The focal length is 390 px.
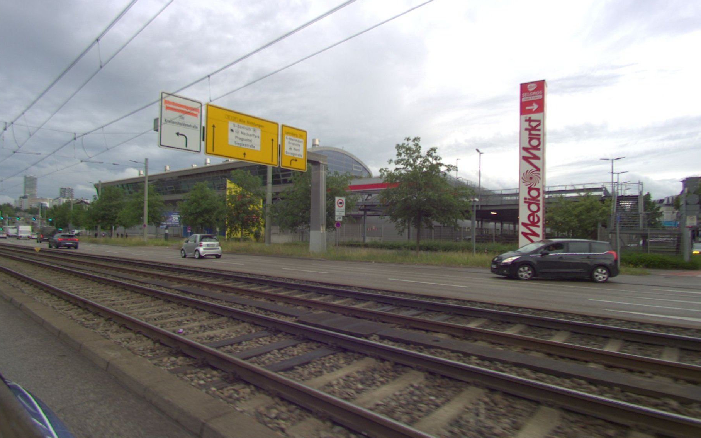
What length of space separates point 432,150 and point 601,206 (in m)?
11.6

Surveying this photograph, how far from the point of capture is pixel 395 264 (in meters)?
22.3

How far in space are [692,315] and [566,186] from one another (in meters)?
26.4

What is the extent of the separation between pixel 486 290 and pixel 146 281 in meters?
9.86

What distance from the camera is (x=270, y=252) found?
1175 inches

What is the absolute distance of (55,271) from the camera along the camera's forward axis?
15258 mm

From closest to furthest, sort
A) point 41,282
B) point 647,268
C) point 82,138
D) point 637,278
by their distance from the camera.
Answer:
point 41,282
point 637,278
point 647,268
point 82,138

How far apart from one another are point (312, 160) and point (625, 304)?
2111 cm

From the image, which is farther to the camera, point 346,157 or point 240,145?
point 346,157

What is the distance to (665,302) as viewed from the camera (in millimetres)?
9157

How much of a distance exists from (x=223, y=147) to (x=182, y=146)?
2387 millimetres

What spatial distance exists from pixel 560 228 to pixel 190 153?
906 inches

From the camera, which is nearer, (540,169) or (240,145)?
(540,169)

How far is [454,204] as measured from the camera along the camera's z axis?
24.2 metres

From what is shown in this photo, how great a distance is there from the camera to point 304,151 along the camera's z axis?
26.3 m

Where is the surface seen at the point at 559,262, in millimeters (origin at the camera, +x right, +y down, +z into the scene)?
(7824, 1584, 14456)

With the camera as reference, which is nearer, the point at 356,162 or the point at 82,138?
the point at 82,138

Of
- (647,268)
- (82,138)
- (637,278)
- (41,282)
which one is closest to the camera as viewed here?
(41,282)

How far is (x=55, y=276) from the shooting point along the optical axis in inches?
542

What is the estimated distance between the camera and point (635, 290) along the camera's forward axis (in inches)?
469

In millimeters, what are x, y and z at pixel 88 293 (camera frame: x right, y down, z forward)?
(-6819, 1897, 9973)

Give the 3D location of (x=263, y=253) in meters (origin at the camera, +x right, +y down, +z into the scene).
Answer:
(-6.70, 2.61, 29.79)

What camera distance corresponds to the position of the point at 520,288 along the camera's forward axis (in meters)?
11.6
